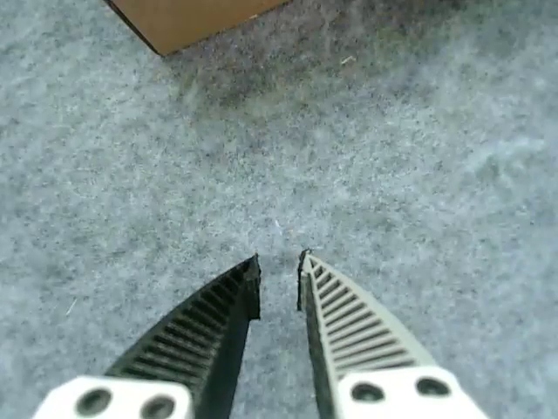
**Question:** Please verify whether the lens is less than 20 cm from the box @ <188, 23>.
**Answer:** Yes.

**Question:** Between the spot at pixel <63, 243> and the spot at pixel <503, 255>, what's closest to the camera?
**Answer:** spot at pixel <503, 255>

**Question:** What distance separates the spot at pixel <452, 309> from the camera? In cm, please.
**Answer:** 12.8

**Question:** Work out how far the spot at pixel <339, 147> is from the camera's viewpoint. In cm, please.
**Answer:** 13.9

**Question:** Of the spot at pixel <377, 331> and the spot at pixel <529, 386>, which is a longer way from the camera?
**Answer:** spot at pixel <529, 386>

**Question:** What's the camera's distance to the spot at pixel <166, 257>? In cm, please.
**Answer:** 14.4

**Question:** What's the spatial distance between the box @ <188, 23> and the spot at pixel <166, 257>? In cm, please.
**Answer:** 8.3

